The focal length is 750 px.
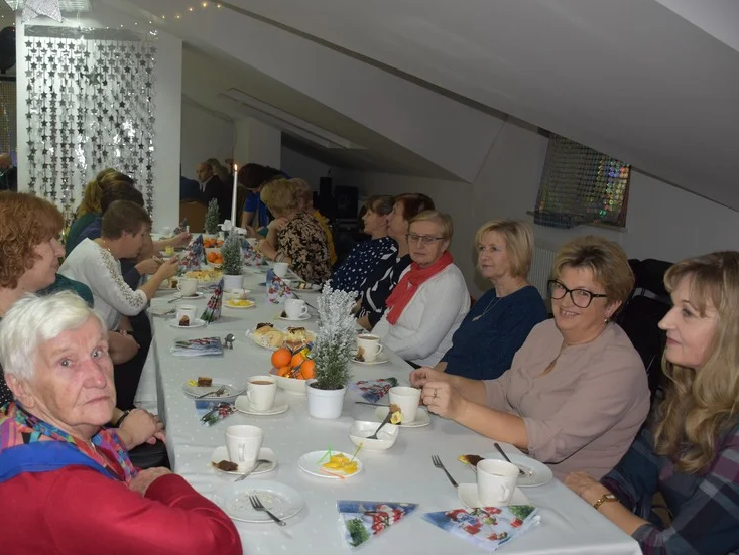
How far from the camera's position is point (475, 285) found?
7.17 m

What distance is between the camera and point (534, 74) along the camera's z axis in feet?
11.6

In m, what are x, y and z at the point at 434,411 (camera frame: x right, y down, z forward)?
(0.17, 0.35, 1.94)

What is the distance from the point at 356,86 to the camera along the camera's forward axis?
6916 mm

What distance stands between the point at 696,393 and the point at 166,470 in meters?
1.12

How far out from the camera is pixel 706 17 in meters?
2.27

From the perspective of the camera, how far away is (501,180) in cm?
704

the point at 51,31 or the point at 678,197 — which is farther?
the point at 51,31

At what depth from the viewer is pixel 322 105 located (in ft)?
23.1

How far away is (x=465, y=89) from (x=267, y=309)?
2052 mm

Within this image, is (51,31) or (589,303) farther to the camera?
(51,31)

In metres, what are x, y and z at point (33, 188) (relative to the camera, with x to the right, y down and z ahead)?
(-3.01, -0.79, 6.66)

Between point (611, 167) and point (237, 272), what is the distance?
2952 mm

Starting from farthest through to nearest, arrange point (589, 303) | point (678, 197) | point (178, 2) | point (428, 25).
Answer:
1. point (178, 2)
2. point (678, 197)
3. point (428, 25)
4. point (589, 303)

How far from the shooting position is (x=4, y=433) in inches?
47.7

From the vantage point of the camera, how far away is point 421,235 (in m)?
3.28

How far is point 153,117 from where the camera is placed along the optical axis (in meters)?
6.82

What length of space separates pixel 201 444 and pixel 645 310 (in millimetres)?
1913

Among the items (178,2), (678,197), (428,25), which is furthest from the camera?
(178,2)

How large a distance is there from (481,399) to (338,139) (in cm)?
758

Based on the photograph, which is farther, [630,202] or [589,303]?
[630,202]

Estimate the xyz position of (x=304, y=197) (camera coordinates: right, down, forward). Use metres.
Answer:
(-0.49, -0.60, 5.63)

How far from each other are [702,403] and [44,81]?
6437 mm
